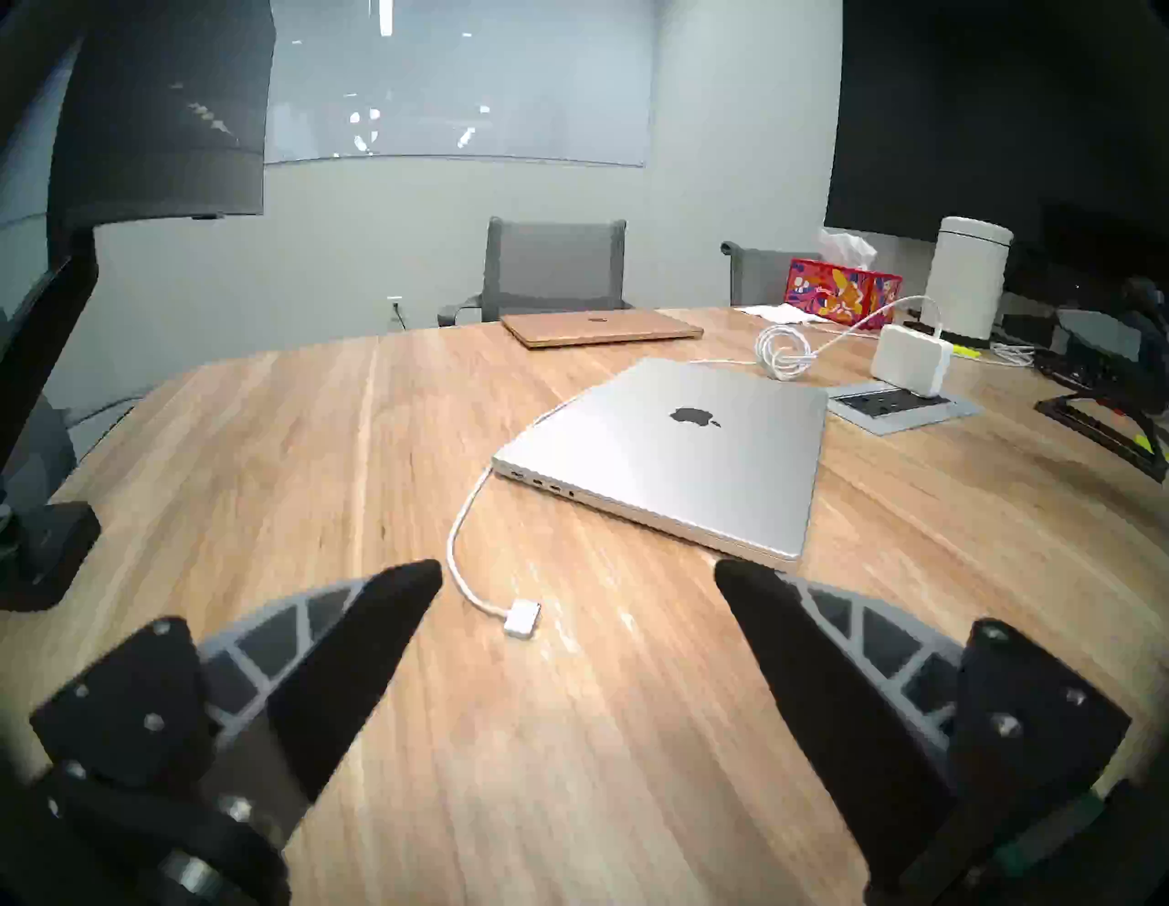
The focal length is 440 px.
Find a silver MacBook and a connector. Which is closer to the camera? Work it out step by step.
Silver MacBook: at (704, 454), depth ~ 34.1 cm
Connector: at (525, 611), depth ~ 21.6 cm
Comparison: 21.6 < 34.1
Closer: connector
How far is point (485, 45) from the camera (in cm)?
181.3
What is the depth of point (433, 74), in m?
1.79
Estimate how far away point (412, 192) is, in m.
2.01
